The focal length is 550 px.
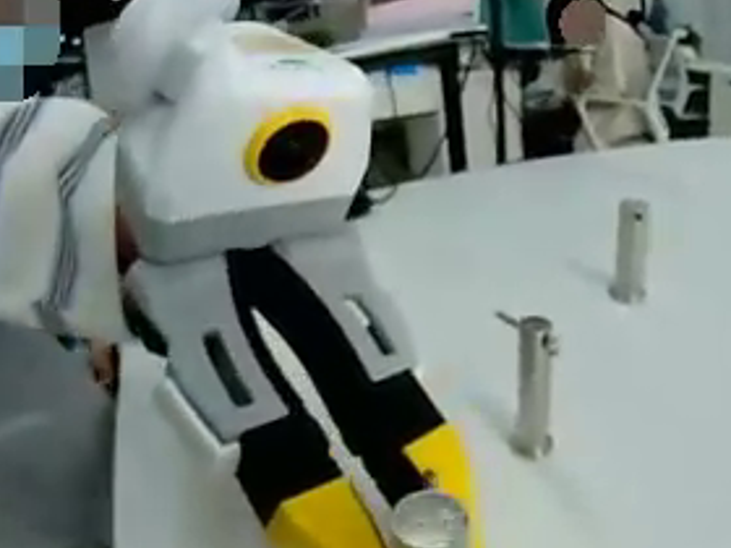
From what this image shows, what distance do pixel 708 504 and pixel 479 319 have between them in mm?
185

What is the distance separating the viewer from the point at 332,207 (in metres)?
0.185

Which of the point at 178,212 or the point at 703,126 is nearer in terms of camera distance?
the point at 178,212

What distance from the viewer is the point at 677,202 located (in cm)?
50.2

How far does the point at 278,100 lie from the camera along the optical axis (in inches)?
5.57

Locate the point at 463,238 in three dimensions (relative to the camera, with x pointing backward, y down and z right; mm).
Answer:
(-467, -31, 83)

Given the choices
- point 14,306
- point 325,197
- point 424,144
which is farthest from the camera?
point 424,144

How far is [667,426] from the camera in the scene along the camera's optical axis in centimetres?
22.2

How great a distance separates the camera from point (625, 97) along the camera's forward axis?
2002 mm

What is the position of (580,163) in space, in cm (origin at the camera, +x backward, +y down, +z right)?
(-67.5, -15.1, 27.6)

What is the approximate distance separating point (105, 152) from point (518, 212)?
399 mm

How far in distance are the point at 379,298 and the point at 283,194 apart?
0.051 meters

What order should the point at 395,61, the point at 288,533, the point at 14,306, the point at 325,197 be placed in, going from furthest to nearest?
the point at 395,61
the point at 14,306
the point at 325,197
the point at 288,533

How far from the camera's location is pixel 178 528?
210 mm

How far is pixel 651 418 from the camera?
229 mm

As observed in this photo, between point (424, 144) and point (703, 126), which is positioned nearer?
point (424, 144)

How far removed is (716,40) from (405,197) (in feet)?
17.881

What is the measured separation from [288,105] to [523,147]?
2279 mm

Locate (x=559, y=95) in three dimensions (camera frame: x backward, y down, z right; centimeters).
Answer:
(-221.0, -79.6, 81.9)

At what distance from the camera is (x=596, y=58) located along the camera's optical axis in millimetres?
2057

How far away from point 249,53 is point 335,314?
3.40 inches

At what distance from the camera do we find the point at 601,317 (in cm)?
32.0

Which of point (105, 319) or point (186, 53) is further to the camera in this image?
point (105, 319)
